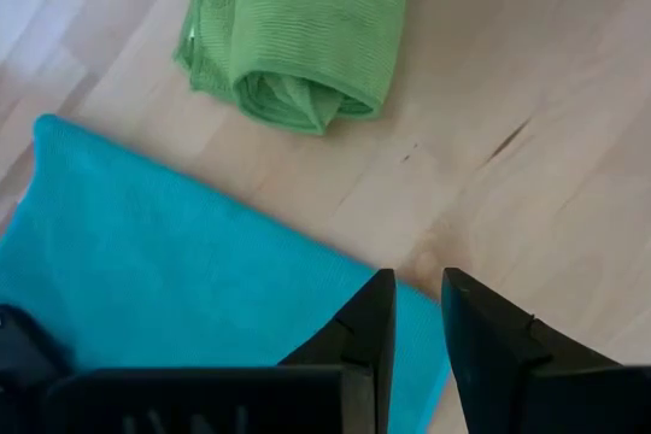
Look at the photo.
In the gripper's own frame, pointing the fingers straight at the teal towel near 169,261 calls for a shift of 14 cm to the left and 5 cm down.
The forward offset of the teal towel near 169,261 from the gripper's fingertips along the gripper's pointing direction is 12 cm.
